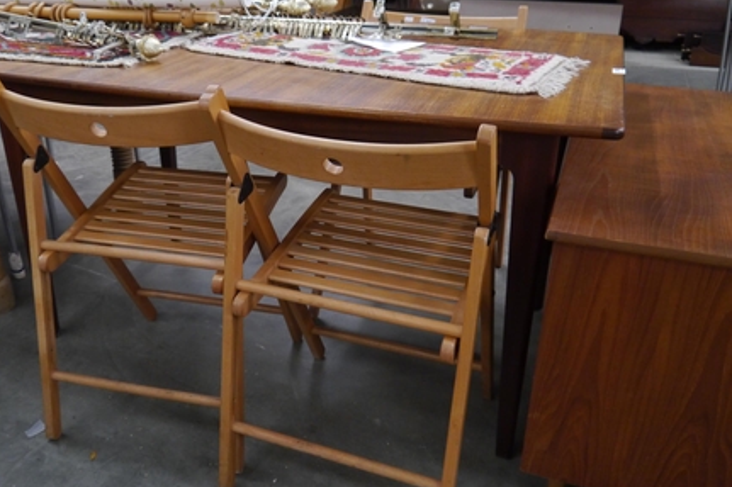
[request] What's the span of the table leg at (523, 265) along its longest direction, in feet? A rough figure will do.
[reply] Roughly 2 ft.
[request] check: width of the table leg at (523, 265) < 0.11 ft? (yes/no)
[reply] No.
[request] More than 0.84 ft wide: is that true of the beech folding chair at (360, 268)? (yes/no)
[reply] Yes.
